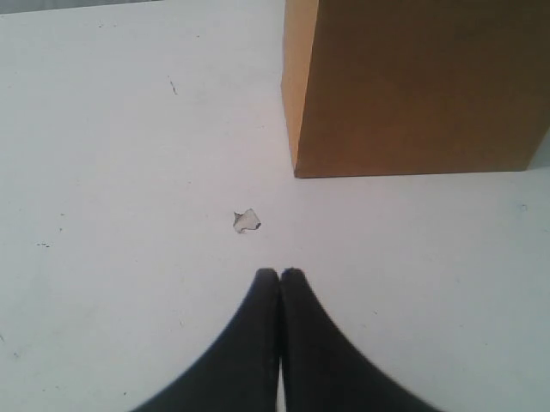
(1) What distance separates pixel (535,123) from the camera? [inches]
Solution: 13.3
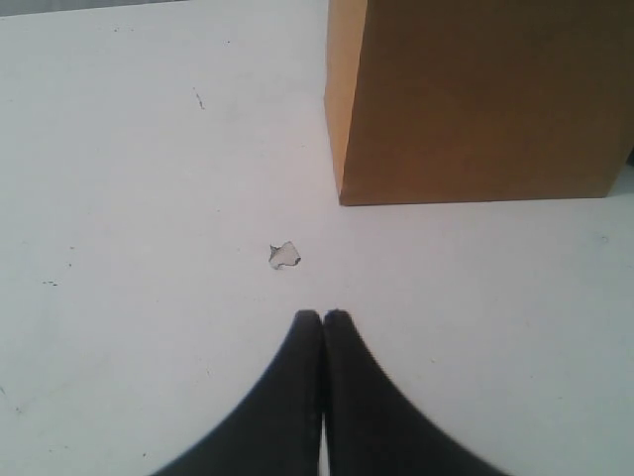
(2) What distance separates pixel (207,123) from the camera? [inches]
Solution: 18.6
